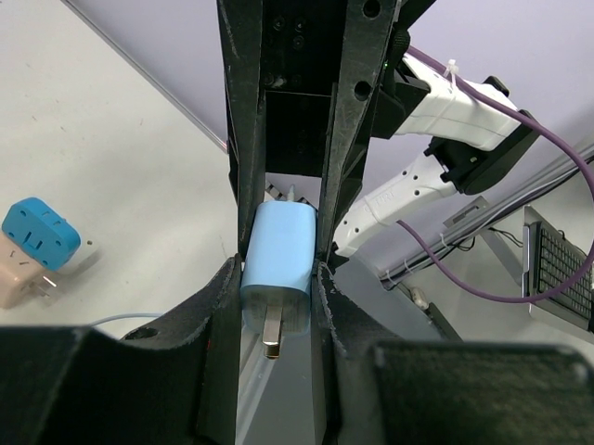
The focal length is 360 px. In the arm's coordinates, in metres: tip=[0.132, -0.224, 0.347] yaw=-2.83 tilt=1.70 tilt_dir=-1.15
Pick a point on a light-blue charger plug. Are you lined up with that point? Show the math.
Light-blue charger plug: pixel (281, 250)
Going straight down, the gripper lands at: (281, 267)
Gap right in the picture ≈ -0.008 m
Gap up in the picture ≈ -0.005 m (as if seen from straight overhead; perspective puts the point's pixel above the landing spot)
Picture right, in the arm's axes = (cos(yaw), sin(yaw)) = (cos(-2.83), sin(-2.83)) = (-0.952, -0.307)
Picture up, in the arm's axes = (-sin(yaw), cos(yaw)) = (0.307, -0.952)
Move = gap right * picture right + gap up * picture up = -0.008 * (-0.952, -0.307) + (-0.005) * (0.307, -0.952) = (0.006, 0.007) m
Goal = tip + move = (0.132, -0.224) + (0.006, 0.007) = (0.138, -0.217) m
Distance to move = sqrt(0.006^2 + 0.007^2) = 0.009 m
Lined up (within 0.02 m)? 0.009 < 0.02, so yes
